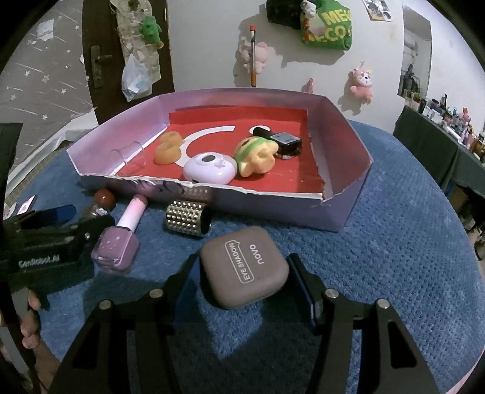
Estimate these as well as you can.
- Using a camera-centered coordinate system with x right, y up, z forward, where is the taupe compact, in millimetres?
= [2, -33, 103]
